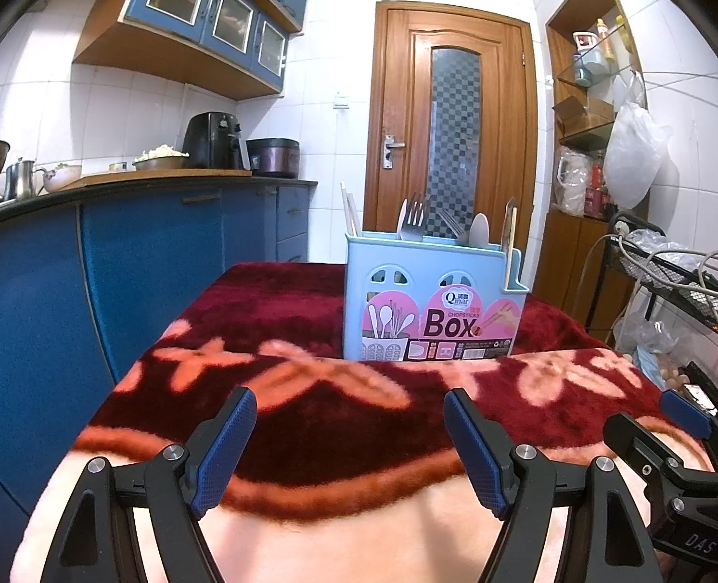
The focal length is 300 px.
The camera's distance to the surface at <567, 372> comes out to 25.0 centimetres.
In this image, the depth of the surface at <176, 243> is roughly 62.7 centimetres.
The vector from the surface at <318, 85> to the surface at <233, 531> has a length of 173.4 centimetres.
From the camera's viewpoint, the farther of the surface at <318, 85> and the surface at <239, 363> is the surface at <318, 85>.
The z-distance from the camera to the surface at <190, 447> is 6.7 centimetres.
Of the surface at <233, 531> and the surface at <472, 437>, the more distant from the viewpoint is the surface at <233, 531>.
